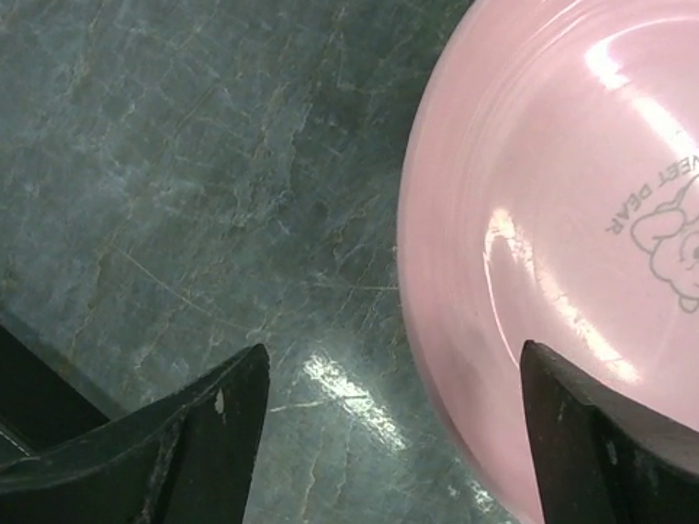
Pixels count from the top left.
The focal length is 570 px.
What depth does the camera see the point at 184,277 at?
1) 40 centimeters 2) 11 centimeters 3) 21 centimeters 4) 75 centimeters
Answer: 1
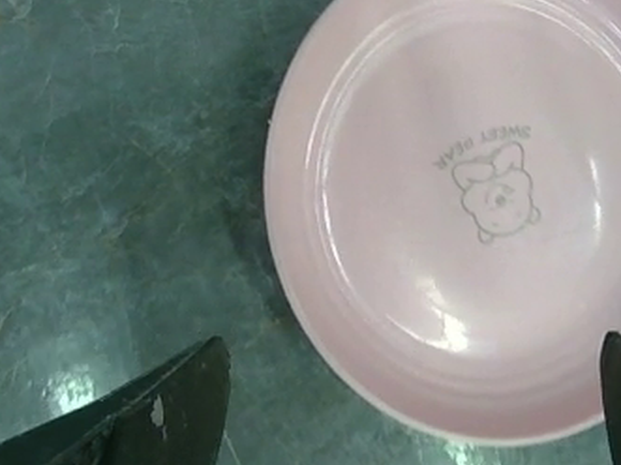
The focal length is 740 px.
What depth does the camera see the point at 370,441 at?
1) 17 centimeters 2) 30 centimeters 3) 10 centimeters 4) 52 centimeters
Answer: 2
